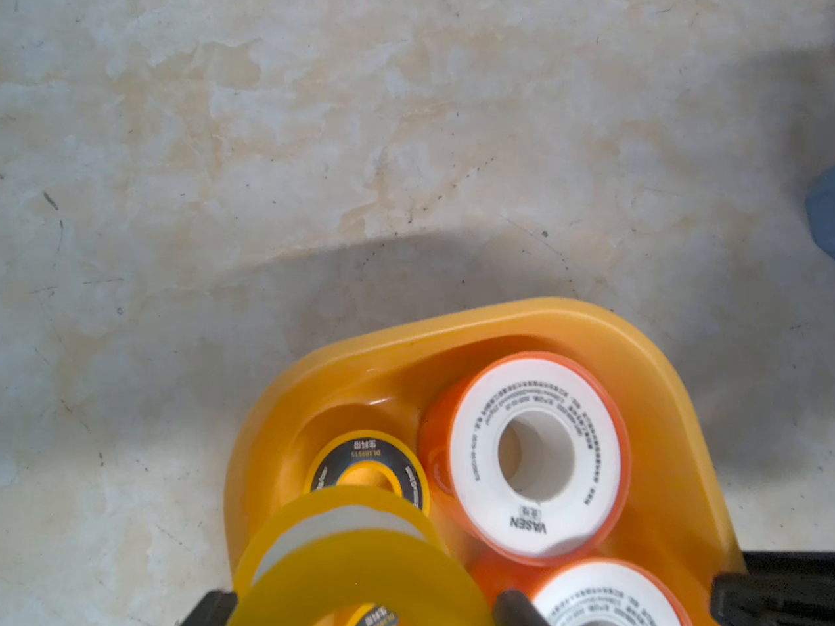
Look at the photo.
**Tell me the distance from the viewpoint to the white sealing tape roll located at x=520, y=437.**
18.9 centimetres

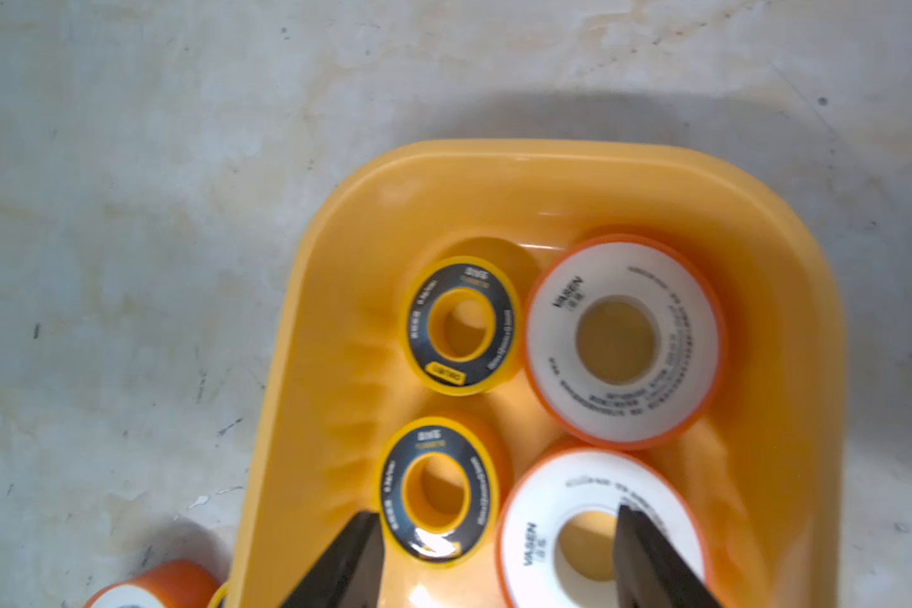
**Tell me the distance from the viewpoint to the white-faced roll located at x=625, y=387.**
15.2 centimetres

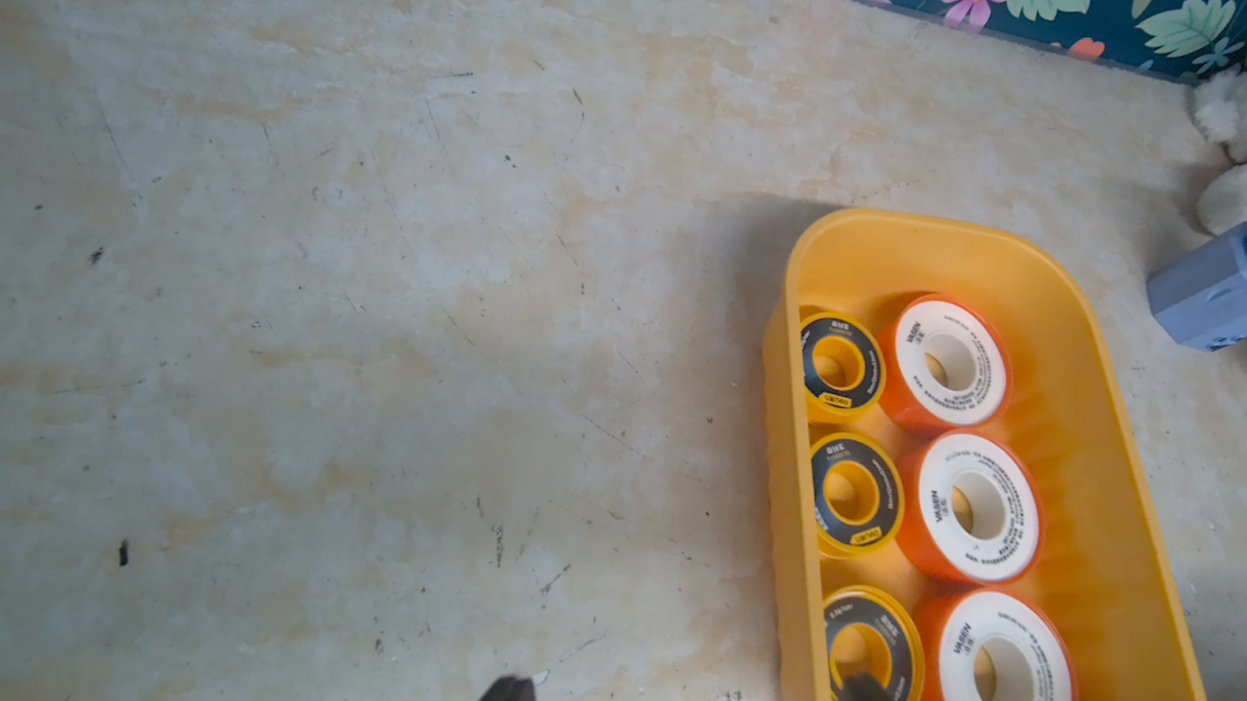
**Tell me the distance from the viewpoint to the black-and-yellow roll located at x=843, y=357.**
28.0 centimetres

